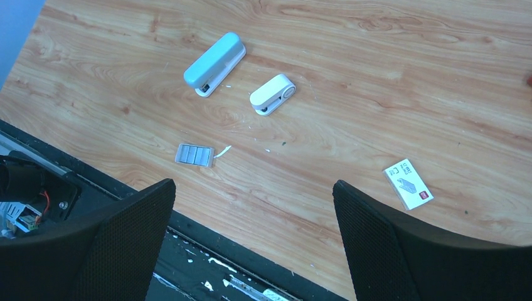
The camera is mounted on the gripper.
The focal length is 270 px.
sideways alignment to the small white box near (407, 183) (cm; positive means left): -18
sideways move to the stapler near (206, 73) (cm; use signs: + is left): 8
